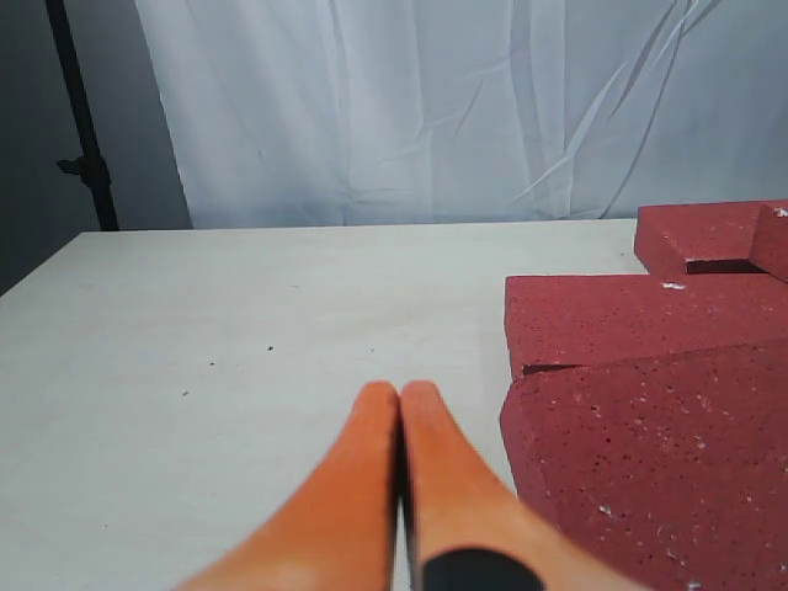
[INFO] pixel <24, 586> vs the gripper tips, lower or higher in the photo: lower
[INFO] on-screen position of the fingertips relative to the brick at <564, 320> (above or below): below
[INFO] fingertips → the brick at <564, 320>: 32 centimetres
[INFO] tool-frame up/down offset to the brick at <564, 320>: 11 centimetres down
